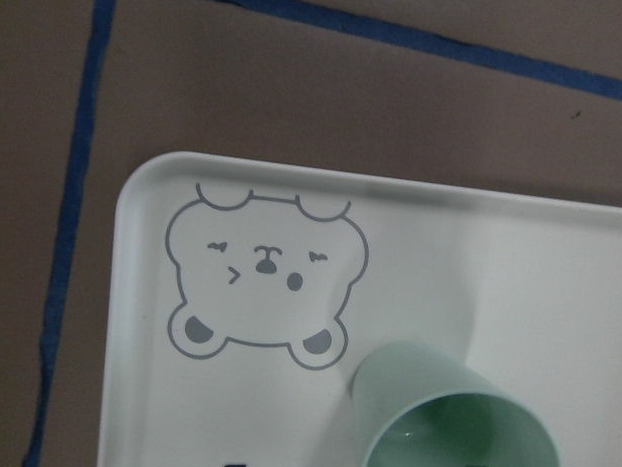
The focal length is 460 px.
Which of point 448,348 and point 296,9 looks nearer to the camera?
point 296,9

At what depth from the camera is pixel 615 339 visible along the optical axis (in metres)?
0.254

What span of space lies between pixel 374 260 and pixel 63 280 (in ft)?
0.516

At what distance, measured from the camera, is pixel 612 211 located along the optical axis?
24.0 cm

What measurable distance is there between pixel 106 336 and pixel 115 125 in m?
0.107

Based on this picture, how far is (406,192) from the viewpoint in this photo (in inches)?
9.29

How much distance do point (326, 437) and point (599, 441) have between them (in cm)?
15.4

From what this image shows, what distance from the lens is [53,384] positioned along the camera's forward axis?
0.238m

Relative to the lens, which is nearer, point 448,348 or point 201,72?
point 201,72

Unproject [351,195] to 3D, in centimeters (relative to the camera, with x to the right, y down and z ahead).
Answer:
(2.0, -1.9, 23.5)

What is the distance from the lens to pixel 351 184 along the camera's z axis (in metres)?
0.233

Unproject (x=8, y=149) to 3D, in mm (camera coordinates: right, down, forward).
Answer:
(-147, -41, 224)

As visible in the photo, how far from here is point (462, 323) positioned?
0.248 meters

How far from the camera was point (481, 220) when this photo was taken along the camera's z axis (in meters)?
0.241

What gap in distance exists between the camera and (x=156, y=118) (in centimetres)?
22.7

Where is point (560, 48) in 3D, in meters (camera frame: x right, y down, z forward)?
(0.127, -0.094, 0.236)

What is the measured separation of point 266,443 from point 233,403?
29 mm

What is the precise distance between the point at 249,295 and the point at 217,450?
3.36 inches

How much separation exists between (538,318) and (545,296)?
0.49 inches

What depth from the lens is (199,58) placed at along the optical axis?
22.5 centimetres
